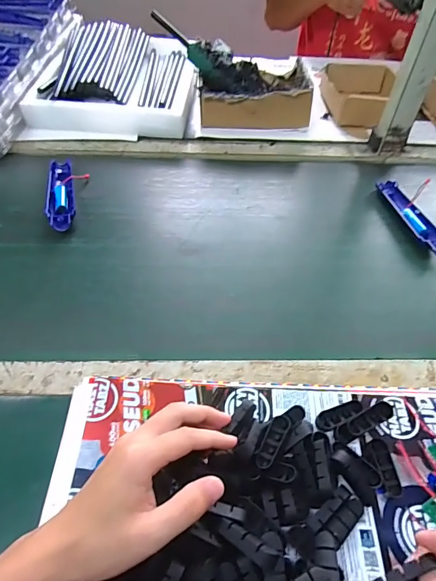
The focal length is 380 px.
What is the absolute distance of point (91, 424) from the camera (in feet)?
1.154

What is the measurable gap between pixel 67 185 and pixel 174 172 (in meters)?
0.176

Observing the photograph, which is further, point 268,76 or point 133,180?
point 268,76

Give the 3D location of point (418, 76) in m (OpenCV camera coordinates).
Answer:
(0.311, -0.333, 0.595)

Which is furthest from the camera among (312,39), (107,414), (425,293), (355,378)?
(312,39)

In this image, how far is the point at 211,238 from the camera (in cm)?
54.9

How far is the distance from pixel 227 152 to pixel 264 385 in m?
0.461

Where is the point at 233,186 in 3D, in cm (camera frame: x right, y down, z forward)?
(2.5, -17.1, 63.2)

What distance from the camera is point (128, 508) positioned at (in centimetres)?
25.5

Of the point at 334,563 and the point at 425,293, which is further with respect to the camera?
the point at 425,293

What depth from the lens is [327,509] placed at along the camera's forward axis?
305mm

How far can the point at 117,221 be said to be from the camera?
22.46 inches

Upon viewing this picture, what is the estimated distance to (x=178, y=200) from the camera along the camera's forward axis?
60.3 centimetres

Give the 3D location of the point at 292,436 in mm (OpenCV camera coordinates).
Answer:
(65, 127, 332)

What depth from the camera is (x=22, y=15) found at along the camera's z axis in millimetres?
899

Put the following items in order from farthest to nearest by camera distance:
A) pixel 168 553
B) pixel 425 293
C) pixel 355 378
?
pixel 425 293
pixel 355 378
pixel 168 553

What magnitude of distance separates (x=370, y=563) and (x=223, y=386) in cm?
18.3

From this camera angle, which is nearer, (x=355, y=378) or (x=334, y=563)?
(x=334, y=563)

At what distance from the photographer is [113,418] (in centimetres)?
35.6

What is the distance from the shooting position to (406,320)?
18.91 inches

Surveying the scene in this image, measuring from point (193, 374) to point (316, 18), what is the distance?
1.106m

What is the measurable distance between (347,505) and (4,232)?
1.727 feet

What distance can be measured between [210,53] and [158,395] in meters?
0.650
